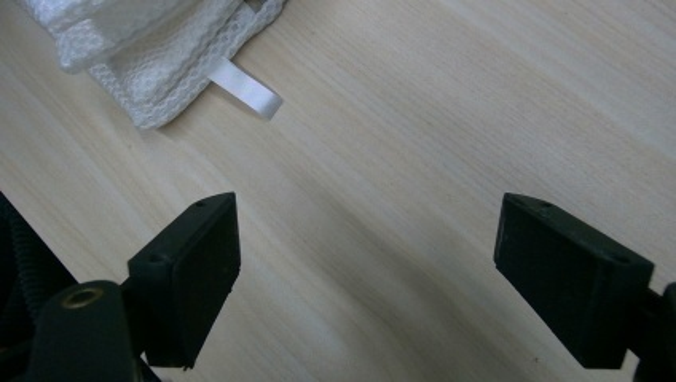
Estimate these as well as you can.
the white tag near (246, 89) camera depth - 17 cm
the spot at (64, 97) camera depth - 19 cm
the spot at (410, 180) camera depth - 16 cm
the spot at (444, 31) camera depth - 16 cm
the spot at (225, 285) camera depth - 9 cm
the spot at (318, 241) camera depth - 16 cm
